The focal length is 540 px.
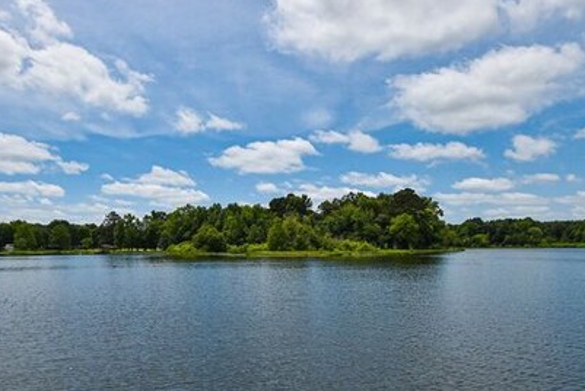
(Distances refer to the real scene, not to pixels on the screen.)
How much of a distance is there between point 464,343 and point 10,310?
35.1m

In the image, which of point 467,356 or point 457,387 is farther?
point 467,356

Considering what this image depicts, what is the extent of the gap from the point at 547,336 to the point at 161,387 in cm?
2440

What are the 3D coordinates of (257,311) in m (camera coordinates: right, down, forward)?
(-2.86, 9.39, 43.06)

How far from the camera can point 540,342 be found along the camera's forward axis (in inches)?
1279

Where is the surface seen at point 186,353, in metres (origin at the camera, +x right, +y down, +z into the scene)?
(-5.59, 8.34, 27.51)

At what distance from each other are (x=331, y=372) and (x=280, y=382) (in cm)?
290

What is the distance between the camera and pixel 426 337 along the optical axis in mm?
33136

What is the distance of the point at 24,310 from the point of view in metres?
42.7

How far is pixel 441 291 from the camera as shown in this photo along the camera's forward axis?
59740 mm

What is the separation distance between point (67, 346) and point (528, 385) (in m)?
23.0

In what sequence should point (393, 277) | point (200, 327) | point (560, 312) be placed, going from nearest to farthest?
point (200, 327) < point (560, 312) < point (393, 277)

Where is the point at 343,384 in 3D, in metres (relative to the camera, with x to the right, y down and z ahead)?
(2.11, 7.97, 22.64)

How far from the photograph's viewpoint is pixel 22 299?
49.8 m

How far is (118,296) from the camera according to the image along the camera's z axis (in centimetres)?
5338

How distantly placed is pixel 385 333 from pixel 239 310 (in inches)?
550

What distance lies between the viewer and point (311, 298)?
171 feet

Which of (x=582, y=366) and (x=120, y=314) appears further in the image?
(x=120, y=314)

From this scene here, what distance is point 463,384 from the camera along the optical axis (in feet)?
75.8

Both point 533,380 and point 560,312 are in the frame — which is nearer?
point 533,380

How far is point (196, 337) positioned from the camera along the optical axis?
31.9m

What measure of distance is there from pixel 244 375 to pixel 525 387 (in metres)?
11.6

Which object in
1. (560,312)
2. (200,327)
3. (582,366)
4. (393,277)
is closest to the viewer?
(582,366)
